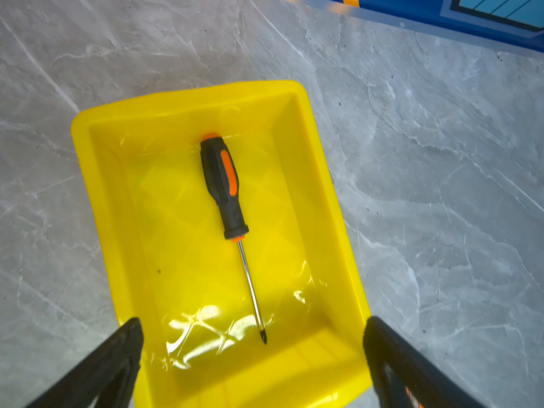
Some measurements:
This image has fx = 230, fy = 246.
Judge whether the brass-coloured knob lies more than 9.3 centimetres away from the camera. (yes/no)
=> can't see any brass-coloured knob
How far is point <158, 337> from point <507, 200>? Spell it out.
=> fifty-one centimetres
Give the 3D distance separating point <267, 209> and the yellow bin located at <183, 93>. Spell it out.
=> thirteen centimetres
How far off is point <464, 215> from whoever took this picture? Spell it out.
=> thirty-five centimetres
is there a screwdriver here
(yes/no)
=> yes
